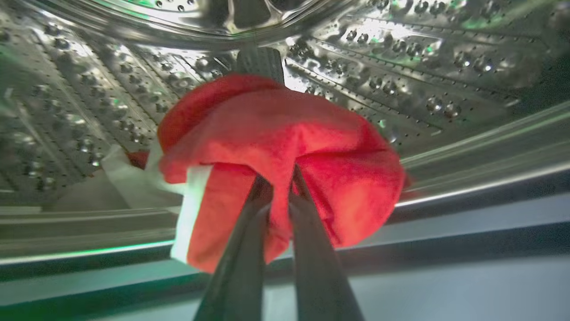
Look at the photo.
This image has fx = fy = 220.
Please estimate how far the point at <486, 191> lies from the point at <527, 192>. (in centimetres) 1.8
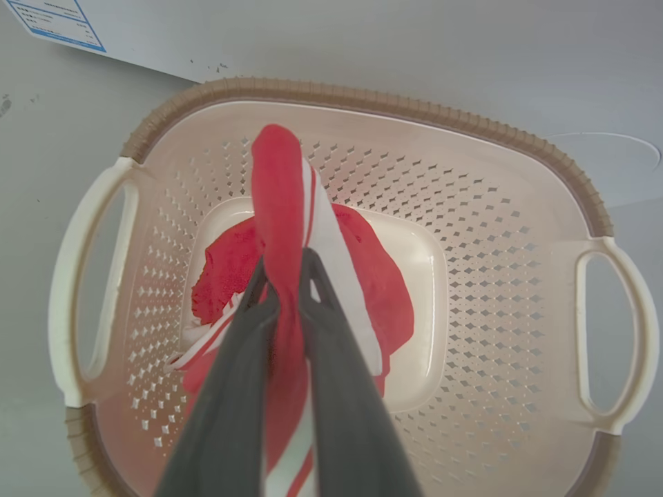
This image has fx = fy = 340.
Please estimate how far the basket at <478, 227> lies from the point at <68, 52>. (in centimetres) 44.8
